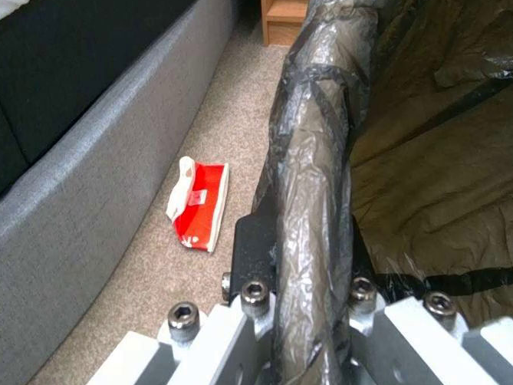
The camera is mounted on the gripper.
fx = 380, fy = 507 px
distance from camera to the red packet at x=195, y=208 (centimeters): 65.5
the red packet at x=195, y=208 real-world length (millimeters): 140
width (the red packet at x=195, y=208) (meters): 0.095
